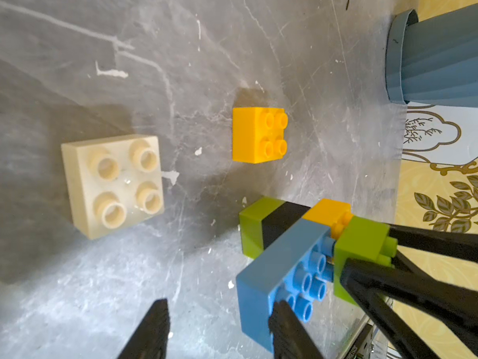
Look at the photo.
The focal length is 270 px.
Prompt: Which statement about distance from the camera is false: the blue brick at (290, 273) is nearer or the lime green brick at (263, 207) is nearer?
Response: the lime green brick is nearer

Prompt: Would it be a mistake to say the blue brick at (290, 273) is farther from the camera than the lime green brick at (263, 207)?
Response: yes

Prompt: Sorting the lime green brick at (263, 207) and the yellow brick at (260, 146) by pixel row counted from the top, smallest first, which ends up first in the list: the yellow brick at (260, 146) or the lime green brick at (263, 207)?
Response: the yellow brick

